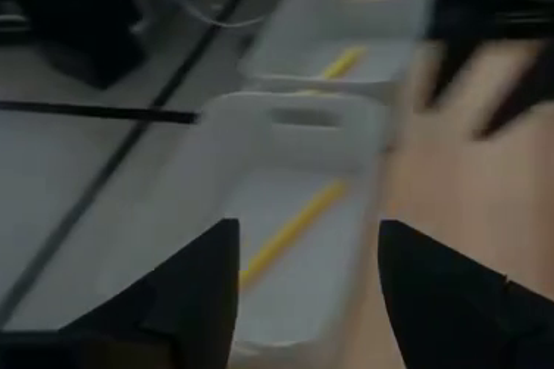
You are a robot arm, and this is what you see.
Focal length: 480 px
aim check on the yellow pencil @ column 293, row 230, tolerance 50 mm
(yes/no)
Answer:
no
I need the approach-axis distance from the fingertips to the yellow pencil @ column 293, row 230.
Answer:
235 mm
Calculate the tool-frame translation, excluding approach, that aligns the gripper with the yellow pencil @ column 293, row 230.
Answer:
3 mm right; 120 mm down
